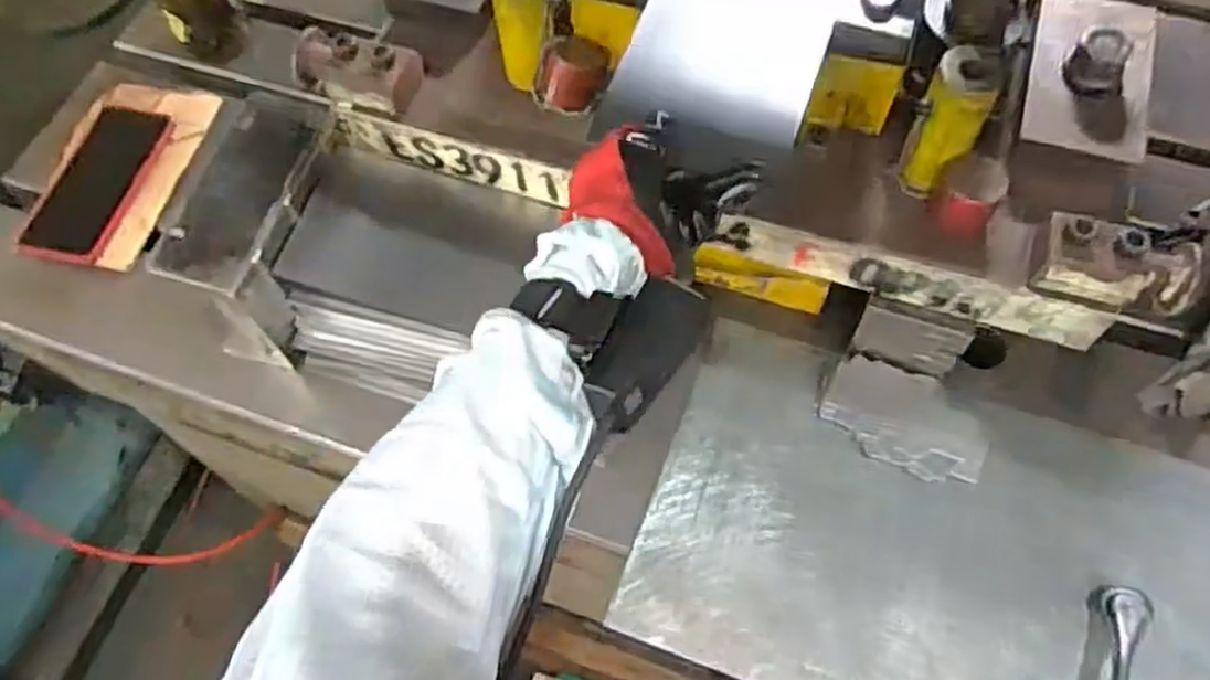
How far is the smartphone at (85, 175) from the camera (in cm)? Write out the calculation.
Opposite edges: (142, 111), (54, 253)
Physical size across the view ≈ 15.3 cm
Size in pixels = √((142 - 54)² + (253 - 111)²) = 167 px
Focal length ≈ 850 px
Distance from the camera = focal length · physical size / size in pixels = 850 · 15.3 / 167 = 77.9 cm
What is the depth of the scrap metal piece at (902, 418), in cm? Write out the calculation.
Opposite edges: (823, 386), (987, 452)
Physical size across the view ≈ 13.3 cm
Size in pixels = √((987 - 823)² + (452 - 386)²) = 177 px
Distance from the camera = focal length · physical size / size in pixels = 850 · 13.3 / 177 = 63.9 cm
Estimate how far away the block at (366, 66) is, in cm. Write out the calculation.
Opposite edges: (293, 51), (420, 86)
Physical size across the view ≈ 9.8 cm
Size in pixels = √((420 - 293)² + (86 - 51)²) = 132 px
Distance from the camera = focal length · physical size / size in pixels = 850 · 9.8 / 132 = 63.1 cm
